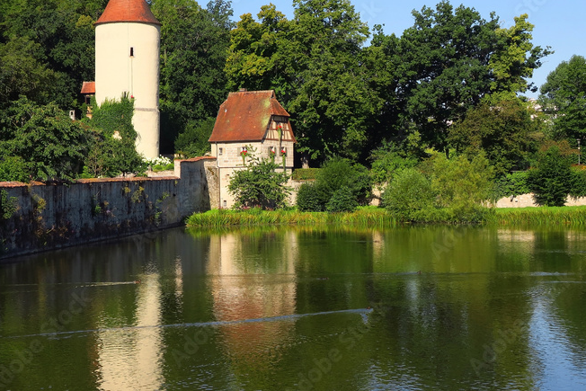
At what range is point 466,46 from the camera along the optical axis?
238ft

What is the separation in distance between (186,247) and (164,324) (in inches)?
854

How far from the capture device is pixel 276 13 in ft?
249

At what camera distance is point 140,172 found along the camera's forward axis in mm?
60299

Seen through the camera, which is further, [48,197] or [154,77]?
[154,77]

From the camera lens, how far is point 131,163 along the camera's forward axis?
5882cm

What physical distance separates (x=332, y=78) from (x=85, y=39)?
82.4 ft

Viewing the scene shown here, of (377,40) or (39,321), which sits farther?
(377,40)

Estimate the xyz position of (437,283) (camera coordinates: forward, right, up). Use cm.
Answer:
(3305, 550, -336)

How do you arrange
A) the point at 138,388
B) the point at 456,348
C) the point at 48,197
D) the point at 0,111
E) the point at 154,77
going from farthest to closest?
the point at 154,77, the point at 0,111, the point at 48,197, the point at 456,348, the point at 138,388

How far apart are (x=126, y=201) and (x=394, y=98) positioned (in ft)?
96.4

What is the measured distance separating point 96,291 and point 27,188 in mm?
13107

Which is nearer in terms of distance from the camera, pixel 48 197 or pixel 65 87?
pixel 48 197

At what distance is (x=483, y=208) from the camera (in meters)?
61.4

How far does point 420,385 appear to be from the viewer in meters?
19.0

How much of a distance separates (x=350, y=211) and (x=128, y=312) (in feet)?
120

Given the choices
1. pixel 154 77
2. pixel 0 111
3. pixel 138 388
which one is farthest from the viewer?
pixel 154 77

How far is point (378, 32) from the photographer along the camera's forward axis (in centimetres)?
7515

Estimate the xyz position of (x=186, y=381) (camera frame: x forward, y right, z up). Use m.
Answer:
(19.35, -2.40, -4.19)

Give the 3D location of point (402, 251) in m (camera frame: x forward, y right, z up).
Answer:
(43.75, 5.51, -2.81)

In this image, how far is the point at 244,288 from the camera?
105 feet

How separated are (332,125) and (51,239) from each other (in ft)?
105

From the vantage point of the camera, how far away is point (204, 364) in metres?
20.9
